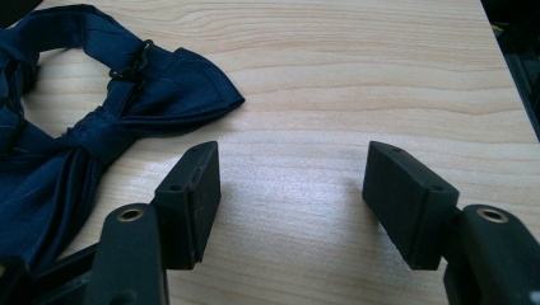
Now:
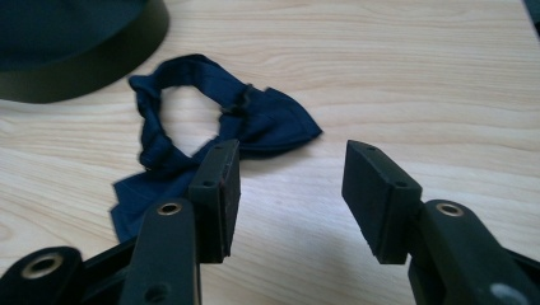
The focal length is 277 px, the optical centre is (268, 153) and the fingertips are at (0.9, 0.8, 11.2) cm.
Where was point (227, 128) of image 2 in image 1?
[114, 97]
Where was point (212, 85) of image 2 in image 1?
[97, 42]
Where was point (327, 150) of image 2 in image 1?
[250, 122]
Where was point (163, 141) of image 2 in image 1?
[9, 115]
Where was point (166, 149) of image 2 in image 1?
[14, 127]
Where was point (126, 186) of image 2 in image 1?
out of view
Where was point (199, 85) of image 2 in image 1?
[84, 44]
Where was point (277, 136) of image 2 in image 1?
[185, 107]
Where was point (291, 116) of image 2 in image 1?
[205, 81]
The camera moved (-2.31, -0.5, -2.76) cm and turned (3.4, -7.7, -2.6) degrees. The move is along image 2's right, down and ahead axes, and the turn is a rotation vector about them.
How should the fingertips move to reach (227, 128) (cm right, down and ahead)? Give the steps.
Same point in image 1: (114, 97)
Lens distortion: small
Without the rotation = (114, 97) rotated by (-3.4, 7.7, 2.6) degrees = (163, 111)
Disparity in x = 163 − 227 = -64 px
Pixels from centre = 163 − 268 = -105 px
Depth = (focal length × move right − pixels from centre × move ahead) ÷ disparity = (277 × (-2.31) − (-105) × (-2.76)) ÷ (-64) = (-639.87 − 289.8) ÷ (-64) = -929.67 ÷ (-64) = 14.5 cm
Right of the camera = (x − centre x) × depth ÷ focal length = (227 − 268) × 14.5 ÷ 277 = -2.1 cm
Down from the camera = (y − centre y) × depth ÷ focal length = (128 − 153) × 14.5 ÷ 277 = -1.3 cm
From the fingertips = (right, down, depth) − fingertips = (-2.1, -1.3, 14.5) − (0.9, 0.8, 11.2) = (-3.0, -2.1, 3.3) cm
Would closing now pinch that exact spot? no
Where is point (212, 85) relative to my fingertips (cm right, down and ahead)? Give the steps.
Same point in image 1: (97, 42)
Lens distortion: small
Without the rotation = (97, 42) rotated by (-3.4, 7.7, 2.6) degrees = (152, 61)
Disparity in x = 152 − 212 = -60 px
Pixels from centre = 152 − 268 = -116 px
Depth = (focal length × move right − pixels from centre × move ahead) ÷ disparity = (277 × (-2.31) − (-116) × (-2.76)) ÷ (-60) = (-639.87 − 320.16) ÷ (-60) = -960.03 ÷ (-60) = 16.0 cm
Right of the camera = (x − centre x) × depth ÷ focal length = (212 − 268) × 16.0 ÷ 277 = -3.2 cm
Down from the camera = (y − centre y) × depth ÷ focal length = (85 − 153) × 16.0 ÷ 277 = -3.9 cm
From the fingertips = (right, down, depth) − fingertips = (-3.2, -3.9, 16.0) − (0.9, 0.8, 11.2) = (-4.1, -4.7, 4.8) cm
Would closing now pinch that exact spot? no
